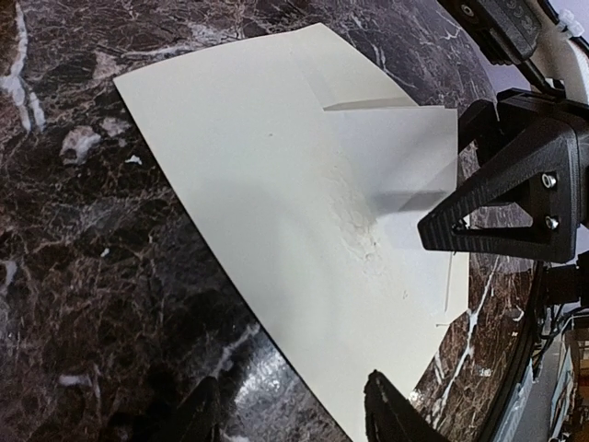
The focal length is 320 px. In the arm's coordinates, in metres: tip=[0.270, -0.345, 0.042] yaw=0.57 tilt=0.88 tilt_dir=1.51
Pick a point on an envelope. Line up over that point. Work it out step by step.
Envelope: at (264, 129)
Going straight down, the gripper lands at: (252, 374)
Offset right in the image: about 0.004 m
Offset up in the image: about 0.106 m
Image right, in the arm's axes = (cos(yaw), sin(yaw)) = (cos(0.57), sin(0.57)) = (0.842, 0.540)
Image up, in the arm's axes = (-sin(yaw), cos(yaw)) = (-0.540, 0.842)
Move = offset right * image right + offset up * image up = 0.004 * (0.842, 0.540) + 0.106 * (-0.540, 0.842) = (-0.054, 0.091) m
New position = tip + move = (0.270, -0.345) + (-0.054, 0.091) = (0.216, -0.254) m
Distance to move = sqrt((-0.054)^2 + 0.091^2) = 0.106 m
Lined up before the move (within 0.02 m)? 0.106 >= 0.02, so no
